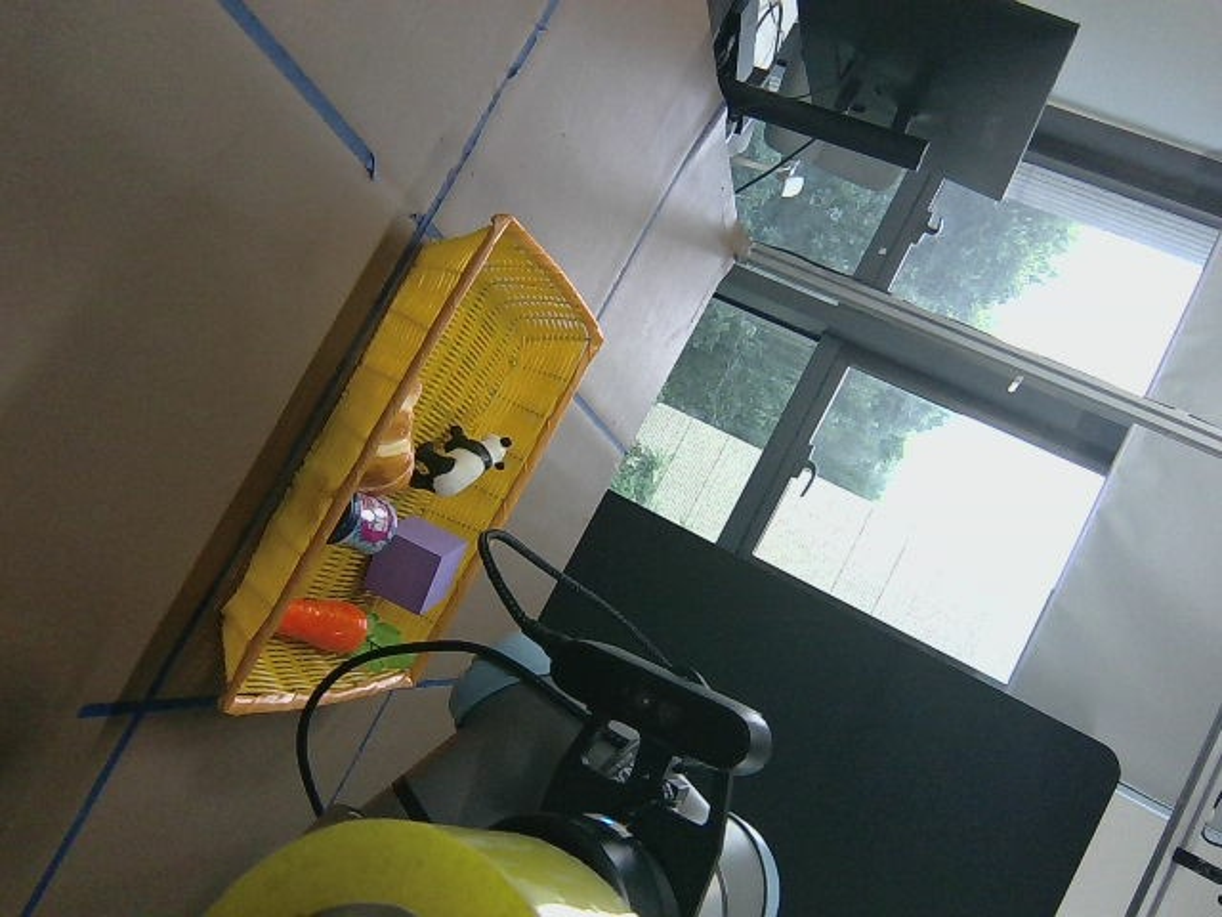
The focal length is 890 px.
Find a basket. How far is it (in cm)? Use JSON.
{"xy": [485, 323], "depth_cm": 79.8}
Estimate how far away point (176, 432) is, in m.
0.532
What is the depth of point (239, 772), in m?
0.786
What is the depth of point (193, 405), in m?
0.535
